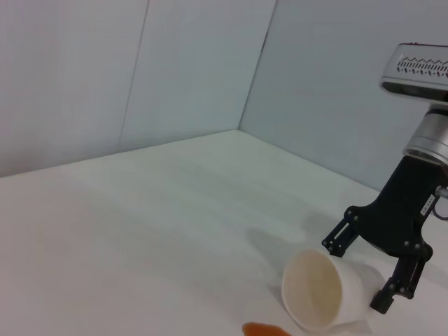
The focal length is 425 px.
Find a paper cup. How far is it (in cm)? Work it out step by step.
Position in the image: (325, 290)
Endpoints: (282, 280), (370, 308)
Size in pixels = sqrt((370 - 282)^2 + (308 - 280)^2) = 92 px
True size ≈ 8.3 cm
Depth = focal length * true size / size in pixels = 425 * 8.3 / 92 = 38.3 cm
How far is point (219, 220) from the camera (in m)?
0.53
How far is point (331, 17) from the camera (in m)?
0.82
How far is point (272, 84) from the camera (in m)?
0.91
